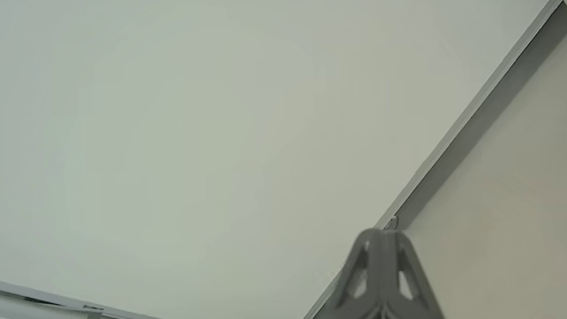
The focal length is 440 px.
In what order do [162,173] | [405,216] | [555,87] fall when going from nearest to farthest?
1. [555,87]
2. [162,173]
3. [405,216]

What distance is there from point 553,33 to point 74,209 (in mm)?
860

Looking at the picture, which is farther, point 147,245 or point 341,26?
point 147,245

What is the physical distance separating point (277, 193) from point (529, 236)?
0.424 metres

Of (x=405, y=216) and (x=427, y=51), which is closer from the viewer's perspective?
(x=427, y=51)

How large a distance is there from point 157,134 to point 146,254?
0.253 meters

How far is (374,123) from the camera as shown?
2.356ft

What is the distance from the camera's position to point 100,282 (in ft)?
2.876

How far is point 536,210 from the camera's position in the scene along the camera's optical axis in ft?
1.888

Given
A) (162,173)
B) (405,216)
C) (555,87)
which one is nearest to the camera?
(555,87)

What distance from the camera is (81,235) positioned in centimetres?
81.3

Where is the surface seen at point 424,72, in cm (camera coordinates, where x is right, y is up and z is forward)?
(22.2, 13.8, 67.5)

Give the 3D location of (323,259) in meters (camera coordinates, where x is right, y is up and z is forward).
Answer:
(0.081, -0.204, 0.871)

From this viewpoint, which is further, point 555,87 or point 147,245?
point 147,245

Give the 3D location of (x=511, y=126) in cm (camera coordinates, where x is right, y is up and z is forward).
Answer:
(38.8, 5.9, 69.4)

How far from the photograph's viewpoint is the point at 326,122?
0.717 m

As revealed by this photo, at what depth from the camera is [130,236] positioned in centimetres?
82.0

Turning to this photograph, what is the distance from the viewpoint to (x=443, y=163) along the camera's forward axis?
0.836 m

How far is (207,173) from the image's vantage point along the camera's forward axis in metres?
0.759

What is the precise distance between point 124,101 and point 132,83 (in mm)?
31

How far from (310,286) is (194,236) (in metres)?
0.265

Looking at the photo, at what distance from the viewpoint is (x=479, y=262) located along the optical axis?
64.1 centimetres

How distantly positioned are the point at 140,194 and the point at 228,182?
0.144 m
